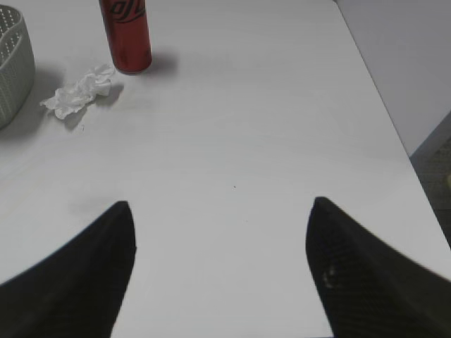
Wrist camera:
**Question:** From the fingertips, how far forward (along the gripper axis) is the tissue near [71, 98]?
**Answer:** 32.4 centimetres

**Question:** Left/right offset of the tissue near [71, 98] with respect to the end effector?
**Answer:** 18.1 centimetres left

